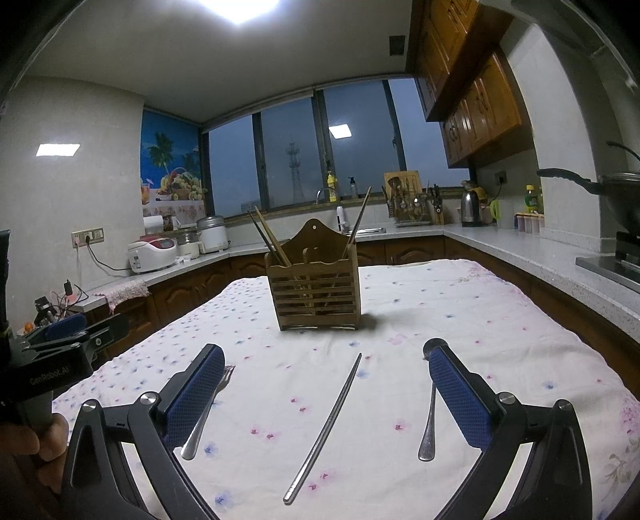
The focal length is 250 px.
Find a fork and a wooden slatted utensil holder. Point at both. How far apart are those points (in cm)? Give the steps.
Fork: pixel (194, 443), depth ≈ 17.5 cm
Wooden slatted utensil holder: pixel (314, 298), depth ≈ 40.4 cm
Difference across the image ≈ 16.9 cm
Depth difference = 40.4 - 17.5 = 22.9 cm
Total distance = sqrt(difference across the image^2 + depth difference^2) = sqrt(16.9^2 + 22.9^2) = 28.5 cm
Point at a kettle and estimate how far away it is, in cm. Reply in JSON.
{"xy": [470, 208], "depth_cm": 129.0}
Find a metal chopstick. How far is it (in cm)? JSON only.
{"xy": [326, 426], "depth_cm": 19.9}
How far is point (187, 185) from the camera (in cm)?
206.1
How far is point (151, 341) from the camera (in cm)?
41.2
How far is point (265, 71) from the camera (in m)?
1.50
